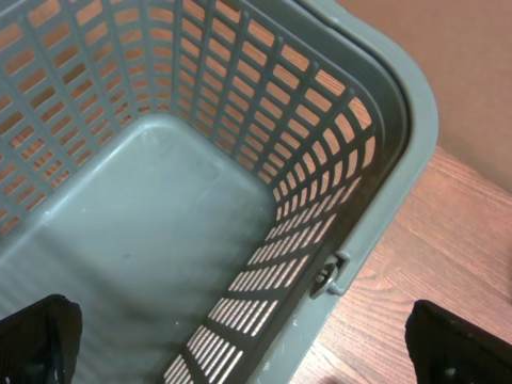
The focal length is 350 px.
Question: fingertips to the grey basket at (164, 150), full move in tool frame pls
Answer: left 101 mm, down 82 mm, forward 371 mm

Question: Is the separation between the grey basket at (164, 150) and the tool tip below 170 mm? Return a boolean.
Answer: false

